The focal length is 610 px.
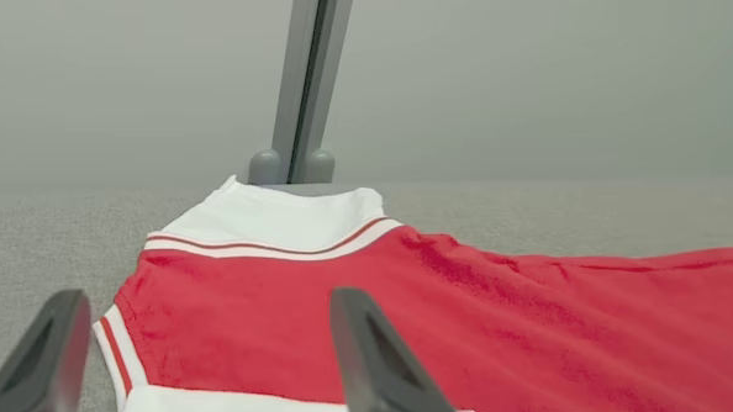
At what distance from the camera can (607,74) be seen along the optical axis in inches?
35.32

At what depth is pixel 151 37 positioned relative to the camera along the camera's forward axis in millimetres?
646

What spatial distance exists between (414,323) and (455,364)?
0.030m

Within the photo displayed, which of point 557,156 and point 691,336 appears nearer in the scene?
point 691,336

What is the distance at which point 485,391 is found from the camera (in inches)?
10.81

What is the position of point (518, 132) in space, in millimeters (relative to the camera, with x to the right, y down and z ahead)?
(201, -97, 902)

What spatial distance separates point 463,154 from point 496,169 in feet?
0.207

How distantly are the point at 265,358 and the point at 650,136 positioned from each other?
868mm

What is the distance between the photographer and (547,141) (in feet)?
3.040

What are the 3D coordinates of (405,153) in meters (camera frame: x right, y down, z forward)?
(0.049, -0.069, 0.855)

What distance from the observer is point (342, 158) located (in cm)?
82.5

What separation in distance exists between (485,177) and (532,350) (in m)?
0.629

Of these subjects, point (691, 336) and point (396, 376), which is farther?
point (691, 336)

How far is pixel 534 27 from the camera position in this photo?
819mm

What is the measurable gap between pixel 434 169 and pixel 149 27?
432 mm

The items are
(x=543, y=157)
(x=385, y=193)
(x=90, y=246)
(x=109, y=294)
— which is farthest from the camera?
(x=543, y=157)

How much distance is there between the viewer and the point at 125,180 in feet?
2.333

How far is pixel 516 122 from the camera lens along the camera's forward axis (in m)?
0.890

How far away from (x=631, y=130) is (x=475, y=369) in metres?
0.775

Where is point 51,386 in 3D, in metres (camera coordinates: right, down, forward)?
(-0.042, 0.024, 0.073)

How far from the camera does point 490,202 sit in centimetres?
48.3

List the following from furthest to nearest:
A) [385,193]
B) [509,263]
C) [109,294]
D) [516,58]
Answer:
[516,58]
[385,193]
[509,263]
[109,294]

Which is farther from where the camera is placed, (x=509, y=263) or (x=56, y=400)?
(x=509, y=263)
